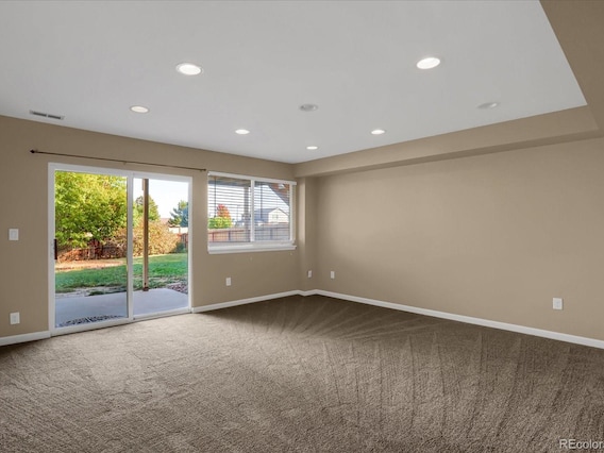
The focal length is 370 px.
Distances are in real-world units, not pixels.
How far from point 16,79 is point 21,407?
249cm

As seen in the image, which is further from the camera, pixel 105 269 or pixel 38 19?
pixel 105 269

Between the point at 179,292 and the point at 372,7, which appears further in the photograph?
the point at 179,292

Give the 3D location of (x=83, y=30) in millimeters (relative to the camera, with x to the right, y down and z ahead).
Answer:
(-1312, -1177, 2154)

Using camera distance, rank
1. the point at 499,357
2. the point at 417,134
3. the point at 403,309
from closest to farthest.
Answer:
the point at 499,357 < the point at 417,134 < the point at 403,309

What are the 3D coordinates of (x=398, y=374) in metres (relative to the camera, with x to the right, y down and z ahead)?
(0.82, 1.26, 3.16)

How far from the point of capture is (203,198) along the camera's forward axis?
5.45m

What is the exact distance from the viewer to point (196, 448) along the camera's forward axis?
208cm

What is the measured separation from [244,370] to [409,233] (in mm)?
3348

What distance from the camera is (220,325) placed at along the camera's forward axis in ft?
15.2

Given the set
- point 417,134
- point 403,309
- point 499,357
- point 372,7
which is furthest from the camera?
point 403,309

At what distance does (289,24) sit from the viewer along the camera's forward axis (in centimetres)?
213

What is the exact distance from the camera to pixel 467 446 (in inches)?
84.8

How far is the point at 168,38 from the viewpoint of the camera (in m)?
2.25

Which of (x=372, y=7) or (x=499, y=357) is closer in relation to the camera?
(x=372, y=7)

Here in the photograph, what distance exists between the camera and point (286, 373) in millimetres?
3148

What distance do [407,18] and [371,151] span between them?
336 centimetres

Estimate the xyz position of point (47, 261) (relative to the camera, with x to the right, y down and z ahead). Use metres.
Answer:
(-2.88, 0.39, 4.04)

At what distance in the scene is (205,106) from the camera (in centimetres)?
352

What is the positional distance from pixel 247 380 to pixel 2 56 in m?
2.98

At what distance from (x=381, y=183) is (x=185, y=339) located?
3681 millimetres

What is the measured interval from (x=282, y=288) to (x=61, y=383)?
397 cm

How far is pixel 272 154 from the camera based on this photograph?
19.2 ft
